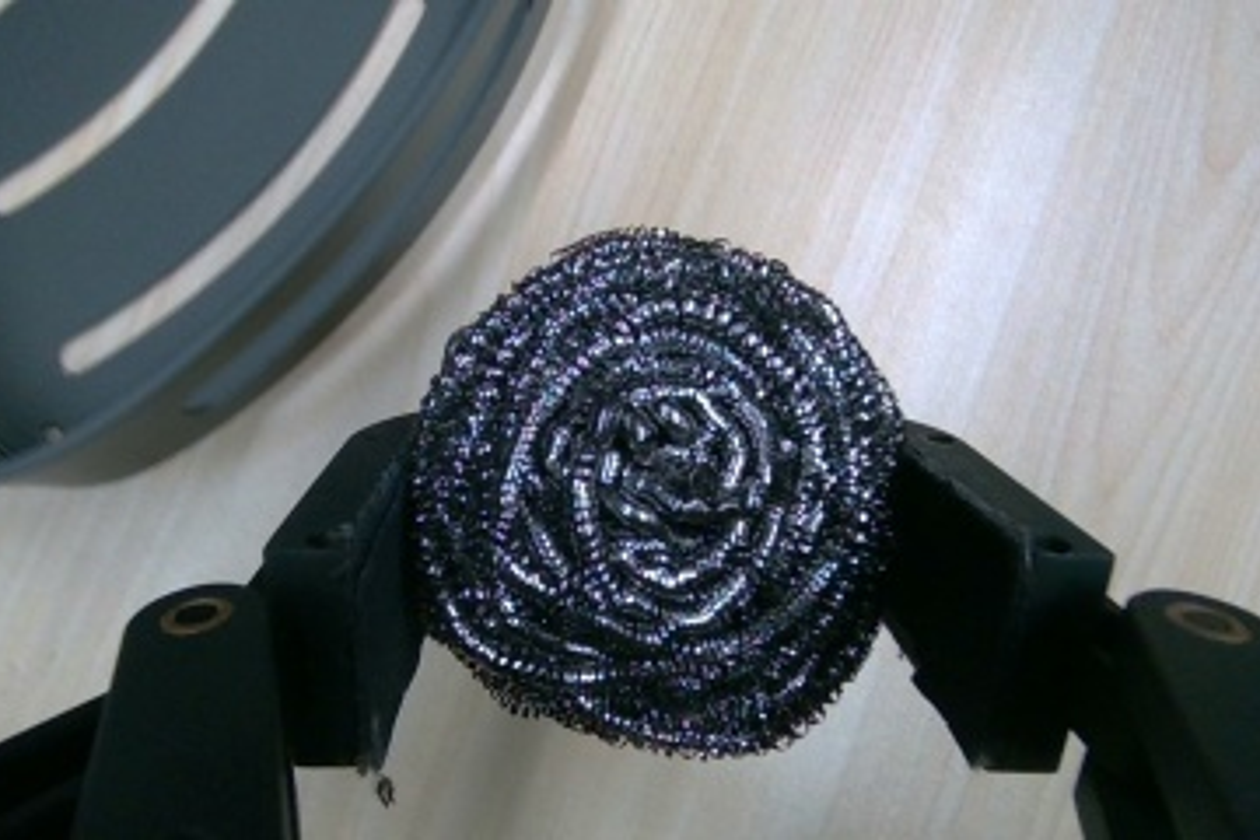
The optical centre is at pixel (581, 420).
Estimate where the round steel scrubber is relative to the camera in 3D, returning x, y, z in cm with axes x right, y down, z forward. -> [0.8, 0.2, 8.1]
